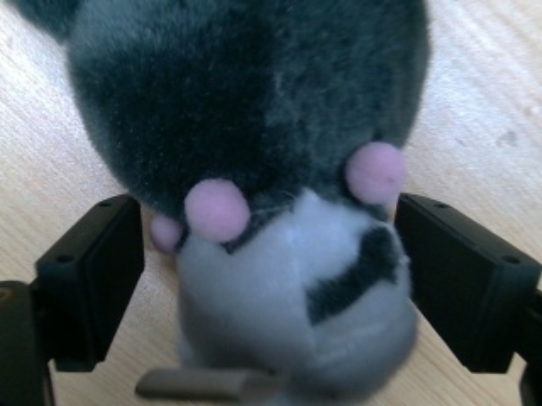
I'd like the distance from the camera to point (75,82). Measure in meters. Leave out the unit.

0.060

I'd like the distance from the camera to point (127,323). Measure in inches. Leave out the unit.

4.5

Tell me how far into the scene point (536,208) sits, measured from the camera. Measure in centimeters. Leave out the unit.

11.5

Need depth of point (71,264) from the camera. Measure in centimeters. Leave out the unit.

6.0

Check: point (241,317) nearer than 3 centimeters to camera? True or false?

false

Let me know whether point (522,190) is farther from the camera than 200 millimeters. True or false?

false

